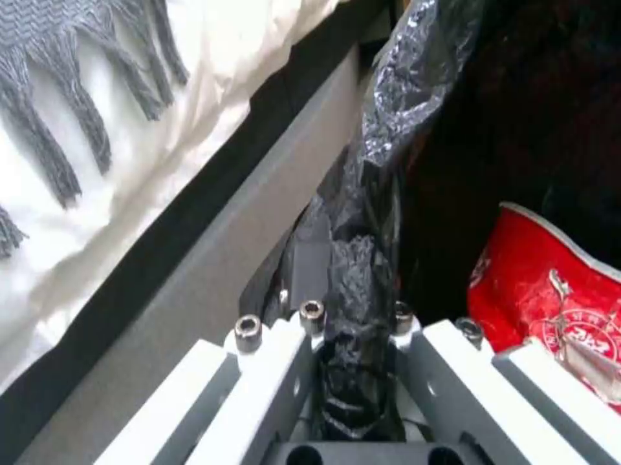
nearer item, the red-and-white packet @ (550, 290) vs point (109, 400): the red-and-white packet @ (550, 290)
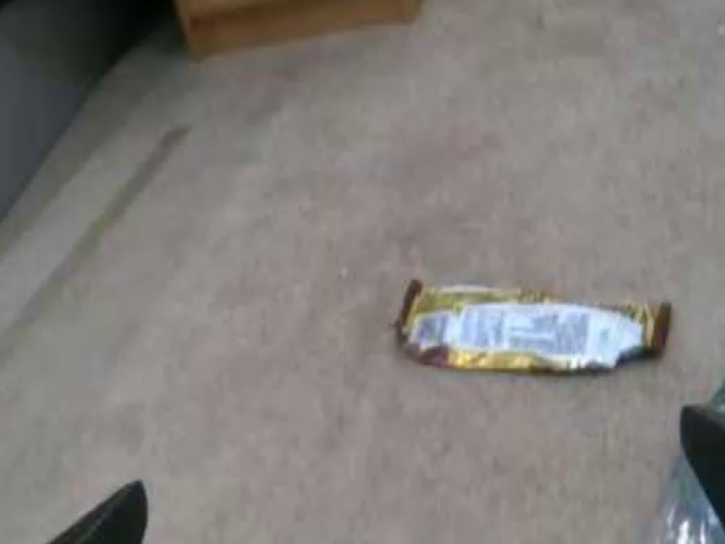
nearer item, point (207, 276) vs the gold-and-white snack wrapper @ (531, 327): the gold-and-white snack wrapper @ (531, 327)
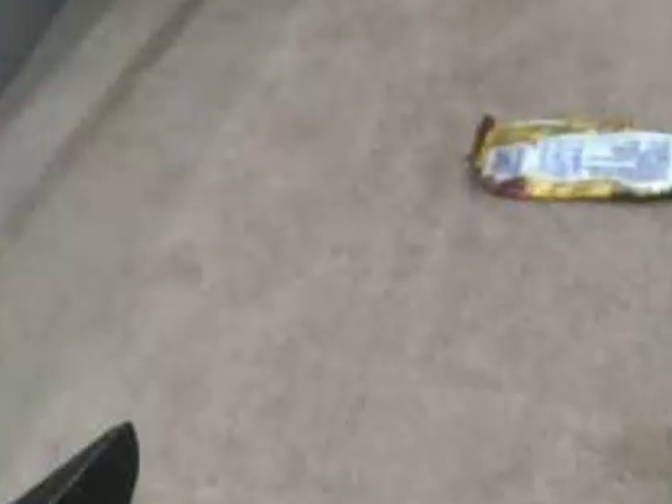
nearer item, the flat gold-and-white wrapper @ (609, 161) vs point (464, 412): point (464, 412)
